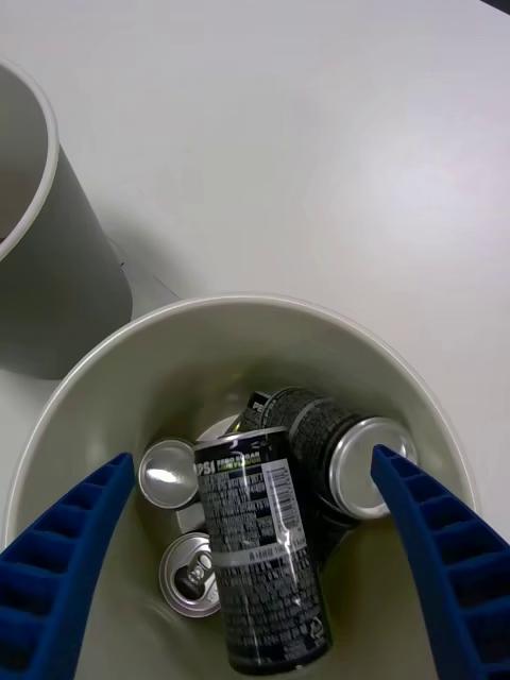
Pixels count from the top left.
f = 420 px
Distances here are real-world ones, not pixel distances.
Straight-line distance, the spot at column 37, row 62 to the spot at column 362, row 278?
550 millimetres

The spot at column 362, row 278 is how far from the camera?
457 millimetres

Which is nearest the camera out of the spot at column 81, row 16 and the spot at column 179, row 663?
The spot at column 179, row 663

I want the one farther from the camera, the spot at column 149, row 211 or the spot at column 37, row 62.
The spot at column 37, row 62

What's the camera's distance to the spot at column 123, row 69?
571 millimetres

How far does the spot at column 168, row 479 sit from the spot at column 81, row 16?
685 millimetres

